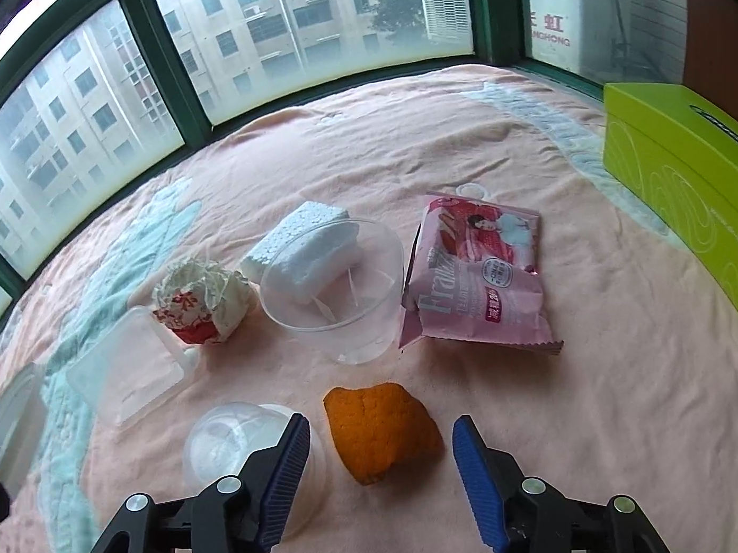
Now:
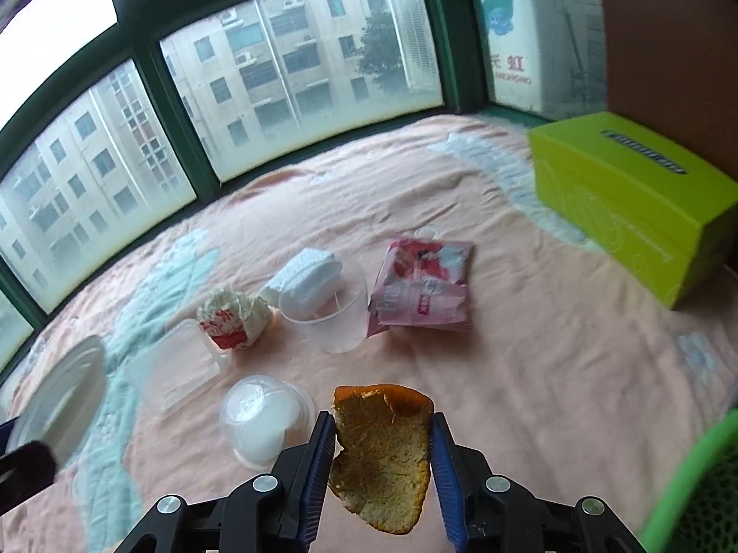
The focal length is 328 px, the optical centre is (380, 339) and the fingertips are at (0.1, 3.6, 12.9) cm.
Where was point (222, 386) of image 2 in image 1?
[188, 397]
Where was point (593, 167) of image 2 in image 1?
[692, 144]
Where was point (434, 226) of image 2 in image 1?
[481, 184]
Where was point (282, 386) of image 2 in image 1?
[267, 415]
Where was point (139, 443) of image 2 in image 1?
[96, 460]
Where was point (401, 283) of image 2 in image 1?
[454, 265]
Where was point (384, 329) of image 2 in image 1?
[425, 335]
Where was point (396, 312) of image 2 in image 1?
[449, 314]
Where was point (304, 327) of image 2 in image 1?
[300, 332]
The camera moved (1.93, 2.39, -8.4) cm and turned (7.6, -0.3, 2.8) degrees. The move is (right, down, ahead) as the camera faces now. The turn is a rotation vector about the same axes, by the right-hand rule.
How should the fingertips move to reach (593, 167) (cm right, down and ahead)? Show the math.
Match in image 1: (692, 144)
Lens distortion: too large to triangulate
Depth ≈ 20.5 cm
Right of the camera ≈ 18.0 cm
Down from the camera ≈ -14.6 cm
Offset = (right, down, depth) - fingertips = (18.0, -14.6, 20.5) - (0.1, 3.6, 12.9) = (17.9, -18.2, 7.6) cm
Between the fingers? no
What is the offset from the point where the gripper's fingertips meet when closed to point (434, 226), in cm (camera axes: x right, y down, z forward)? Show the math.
Match in image 1: (481, 184)
Lens distortion: too large to triangulate
Depth ≈ 32.1 cm
Right of the camera ≈ 5.5 cm
Down from the camera ≈ -11.7 cm
Offset = (right, down, depth) - fingertips = (5.5, -11.7, 32.1) - (0.1, 3.6, 12.9) = (5.4, -15.3, 19.2) cm
Between the fingers? no
